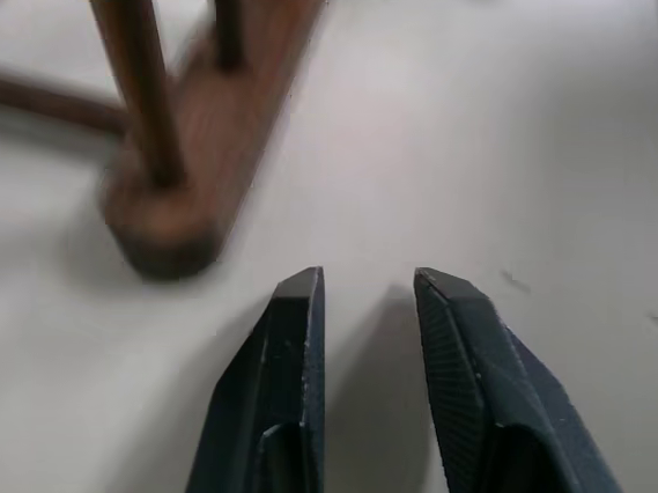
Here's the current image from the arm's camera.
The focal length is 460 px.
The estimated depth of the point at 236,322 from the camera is 10.2 centimeters.
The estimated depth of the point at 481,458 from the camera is 6.1 centimeters.
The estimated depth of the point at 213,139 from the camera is 10.8 centimeters.
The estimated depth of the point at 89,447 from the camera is 8.6 centimeters.
